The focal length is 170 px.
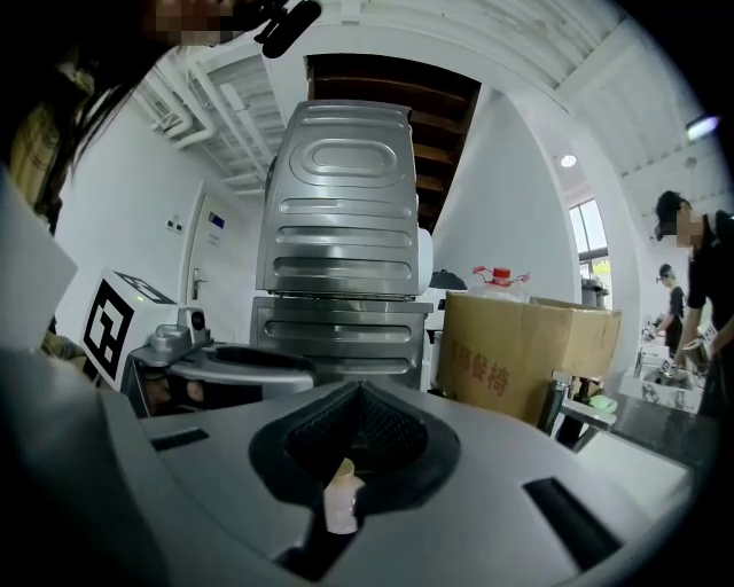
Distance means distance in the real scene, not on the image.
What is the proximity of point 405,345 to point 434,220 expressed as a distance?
1639 millimetres

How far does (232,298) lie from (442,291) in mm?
2552

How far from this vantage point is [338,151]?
0.463m

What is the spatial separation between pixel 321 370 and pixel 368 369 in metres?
0.128

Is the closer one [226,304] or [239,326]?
[226,304]

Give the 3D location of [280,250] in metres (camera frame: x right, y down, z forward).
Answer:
(-0.236, -0.127, 0.442)

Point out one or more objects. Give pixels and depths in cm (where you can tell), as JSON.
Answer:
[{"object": "big cardboard box", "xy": [526, 351]}, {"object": "red-capped jug", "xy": [502, 280], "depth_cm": 51.9}]

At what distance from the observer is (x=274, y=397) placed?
98mm

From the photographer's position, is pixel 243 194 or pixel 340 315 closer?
pixel 340 315

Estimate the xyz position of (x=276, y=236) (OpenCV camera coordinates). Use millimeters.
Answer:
(-250, -168, 441)

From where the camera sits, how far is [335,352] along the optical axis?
447 millimetres

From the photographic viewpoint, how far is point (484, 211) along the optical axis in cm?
103.6

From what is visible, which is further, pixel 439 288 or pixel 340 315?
pixel 439 288

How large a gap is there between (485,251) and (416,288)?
956 millimetres

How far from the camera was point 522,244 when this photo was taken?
0.761 meters

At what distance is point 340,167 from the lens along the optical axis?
0.462 meters

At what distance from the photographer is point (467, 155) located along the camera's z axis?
3.605 ft

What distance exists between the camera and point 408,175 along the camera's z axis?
482mm
